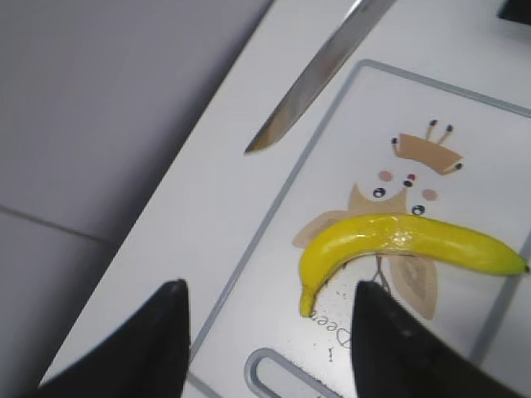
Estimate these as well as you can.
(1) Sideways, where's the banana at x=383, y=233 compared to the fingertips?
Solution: Should be 97 millimetres to the right.
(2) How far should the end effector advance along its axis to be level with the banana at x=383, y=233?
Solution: 251 millimetres from the fingertips.
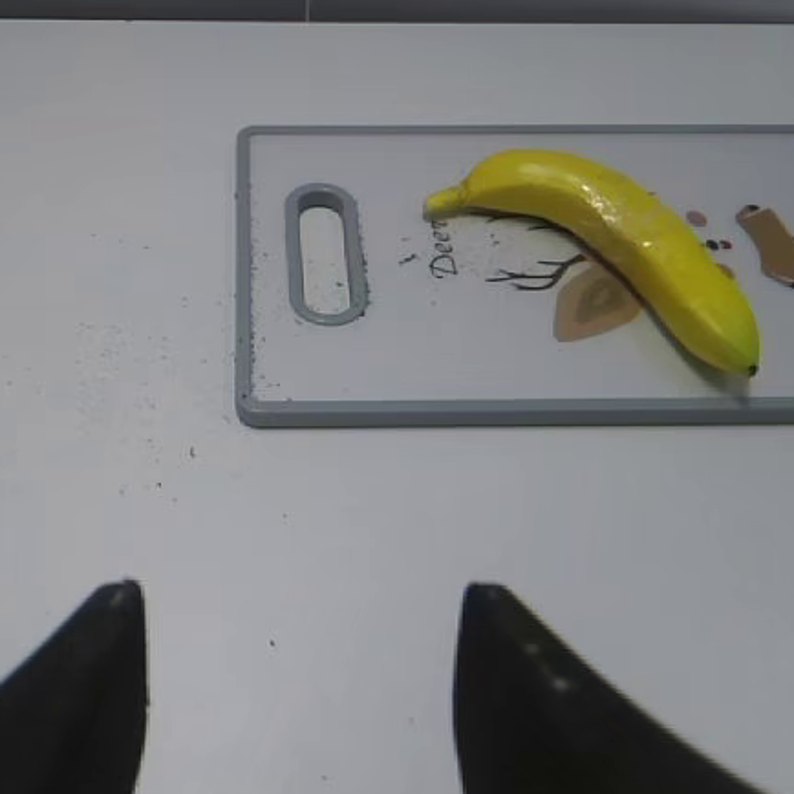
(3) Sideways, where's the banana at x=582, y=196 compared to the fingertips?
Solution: Should be 151 millimetres to the right.
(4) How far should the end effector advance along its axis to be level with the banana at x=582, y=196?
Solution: 382 millimetres from the fingertips.
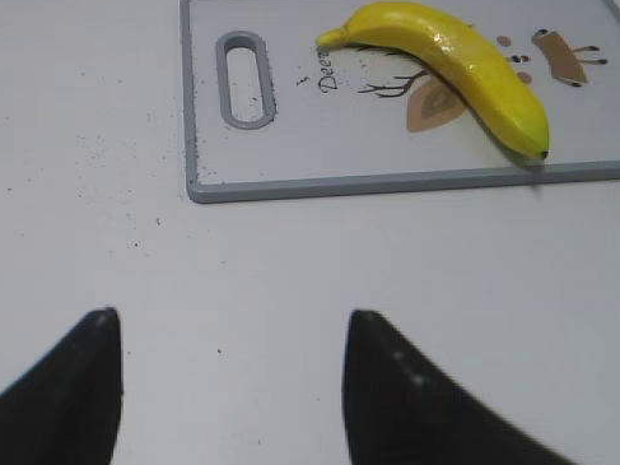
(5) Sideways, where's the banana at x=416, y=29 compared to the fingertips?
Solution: Should be 143 millimetres to the right.
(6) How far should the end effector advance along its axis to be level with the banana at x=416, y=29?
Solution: 385 millimetres from the fingertips.
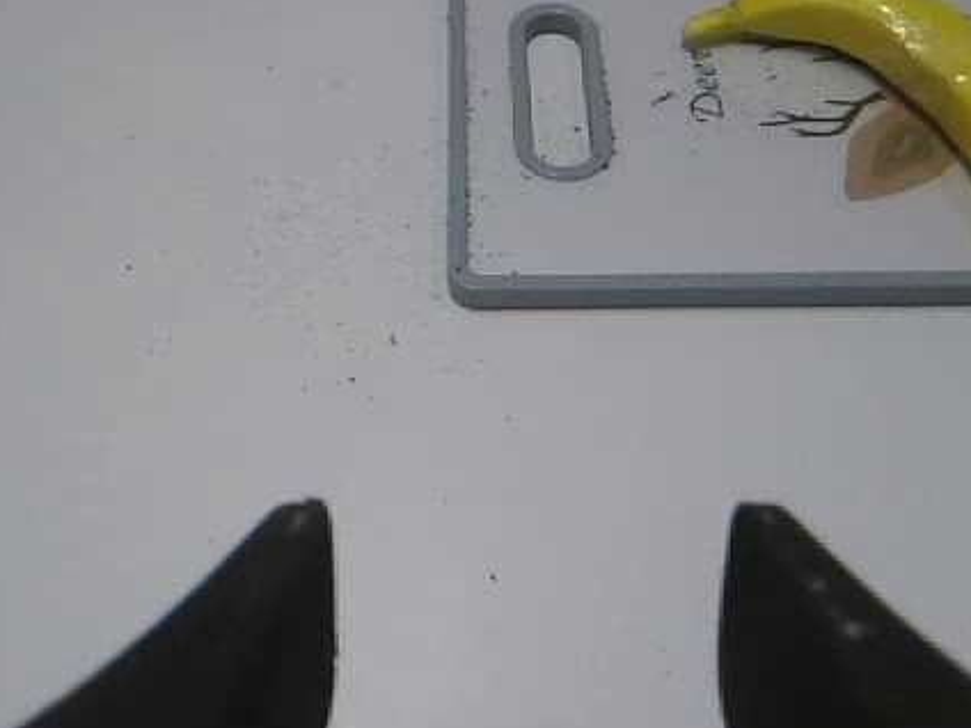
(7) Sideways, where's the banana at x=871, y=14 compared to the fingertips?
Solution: Should be 149 millimetres to the right.
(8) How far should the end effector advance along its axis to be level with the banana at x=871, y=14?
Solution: 386 millimetres from the fingertips.
